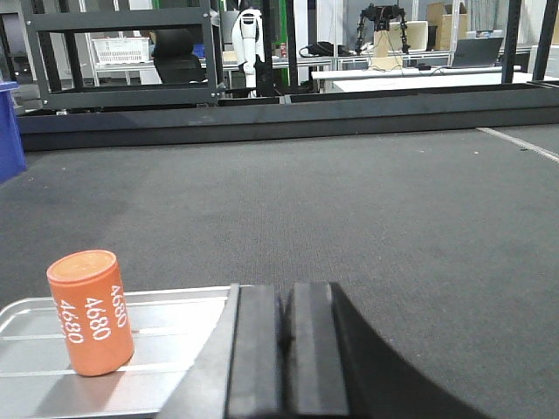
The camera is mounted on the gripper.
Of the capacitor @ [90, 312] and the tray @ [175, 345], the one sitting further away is the tray.
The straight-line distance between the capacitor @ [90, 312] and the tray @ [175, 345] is 3.0 inches.
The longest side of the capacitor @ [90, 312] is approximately 3.6 inches.
